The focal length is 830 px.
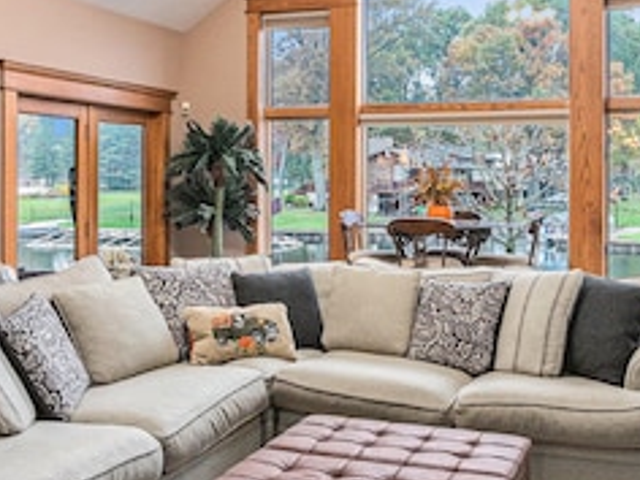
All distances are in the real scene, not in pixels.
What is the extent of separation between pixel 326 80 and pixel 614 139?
2410 millimetres

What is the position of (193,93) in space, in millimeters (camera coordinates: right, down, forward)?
(-1096, -1308, 7362)

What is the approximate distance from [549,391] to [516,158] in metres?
3.30

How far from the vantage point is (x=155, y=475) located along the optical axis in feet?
9.94

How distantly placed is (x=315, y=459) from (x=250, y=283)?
1801 millimetres

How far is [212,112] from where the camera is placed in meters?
7.31

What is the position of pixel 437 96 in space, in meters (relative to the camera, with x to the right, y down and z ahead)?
(0.98, -1.18, 6.69)

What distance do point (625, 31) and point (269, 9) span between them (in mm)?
2941

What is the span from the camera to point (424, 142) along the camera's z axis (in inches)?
268

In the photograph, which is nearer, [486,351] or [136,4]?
[486,351]

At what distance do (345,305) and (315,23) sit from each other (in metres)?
3.36

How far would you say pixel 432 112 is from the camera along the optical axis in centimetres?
667

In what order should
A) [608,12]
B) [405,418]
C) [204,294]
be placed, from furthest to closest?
[608,12] → [204,294] → [405,418]

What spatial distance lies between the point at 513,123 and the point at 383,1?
150cm

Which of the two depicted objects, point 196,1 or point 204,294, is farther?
point 196,1

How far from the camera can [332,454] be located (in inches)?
114

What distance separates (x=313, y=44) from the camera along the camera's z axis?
7040 mm

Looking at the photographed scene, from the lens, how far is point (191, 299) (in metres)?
4.26

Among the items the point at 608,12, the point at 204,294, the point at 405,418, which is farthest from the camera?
the point at 608,12

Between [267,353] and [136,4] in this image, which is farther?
[136,4]

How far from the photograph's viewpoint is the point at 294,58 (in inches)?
280

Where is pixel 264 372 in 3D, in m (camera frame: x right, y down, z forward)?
(-0.24, 0.59, 3.90)

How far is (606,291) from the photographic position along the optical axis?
12.8 ft
